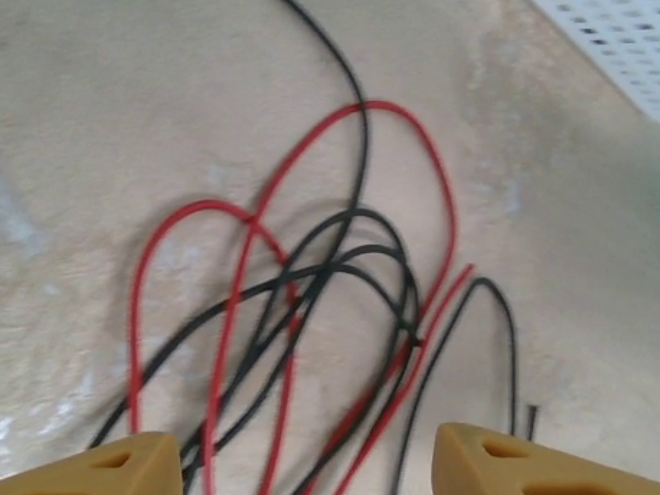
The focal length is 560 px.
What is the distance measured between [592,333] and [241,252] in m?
0.23

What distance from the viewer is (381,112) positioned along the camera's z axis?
0.23 meters

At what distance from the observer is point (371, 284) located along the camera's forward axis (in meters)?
0.22

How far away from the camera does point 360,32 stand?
0.23m

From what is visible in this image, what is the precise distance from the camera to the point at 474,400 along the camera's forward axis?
27.0 cm

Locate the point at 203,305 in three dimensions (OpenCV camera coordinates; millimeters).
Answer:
(-42, 20, 187)

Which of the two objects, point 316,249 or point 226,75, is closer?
point 226,75

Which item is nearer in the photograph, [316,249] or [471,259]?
[316,249]

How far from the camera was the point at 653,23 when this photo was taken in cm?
25.2

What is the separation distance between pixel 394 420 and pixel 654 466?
0.797ft

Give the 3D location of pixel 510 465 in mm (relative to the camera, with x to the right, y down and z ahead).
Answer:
(24, 29, 76)

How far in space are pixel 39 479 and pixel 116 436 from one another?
0.10m

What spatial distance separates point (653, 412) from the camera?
376mm

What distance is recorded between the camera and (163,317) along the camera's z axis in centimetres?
17.8

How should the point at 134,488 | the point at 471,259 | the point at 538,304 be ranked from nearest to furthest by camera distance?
the point at 134,488
the point at 471,259
the point at 538,304

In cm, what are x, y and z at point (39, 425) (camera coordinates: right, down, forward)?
(-8.4, 5.2, 15.7)

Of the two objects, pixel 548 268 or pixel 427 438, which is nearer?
pixel 427 438

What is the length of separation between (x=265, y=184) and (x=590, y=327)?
225 millimetres

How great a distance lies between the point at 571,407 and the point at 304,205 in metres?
0.21

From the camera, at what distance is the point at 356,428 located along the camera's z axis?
0.730ft

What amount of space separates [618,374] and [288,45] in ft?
0.92

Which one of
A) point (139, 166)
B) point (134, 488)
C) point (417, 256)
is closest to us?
point (134, 488)

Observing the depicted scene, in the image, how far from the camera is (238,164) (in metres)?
0.19
